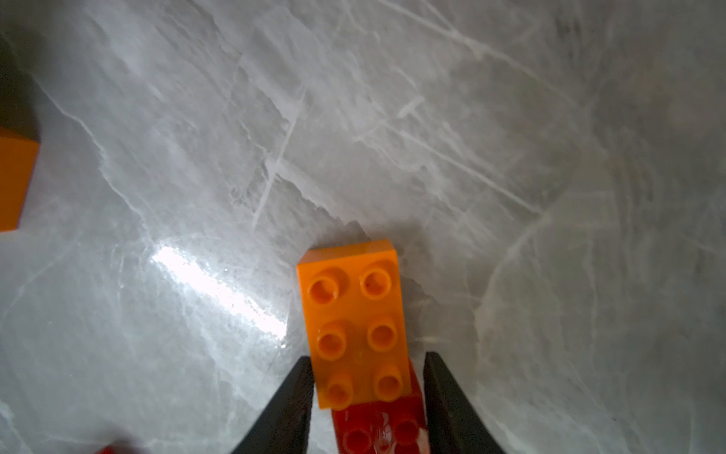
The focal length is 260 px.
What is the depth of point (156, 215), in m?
0.09
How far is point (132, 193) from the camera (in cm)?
9.2
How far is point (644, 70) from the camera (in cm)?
9.5
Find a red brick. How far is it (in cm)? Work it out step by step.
Pixel: (377, 428)
Edges: (332, 420), (423, 405)
Span in pixels = √((423 − 332)² + (420 − 405)²) = 92 px
Actual span ≈ 3.1 cm
Distance from the camera = focal length × actual span / span in pixels = 260 × 3.1 / 92 = 8.8 cm
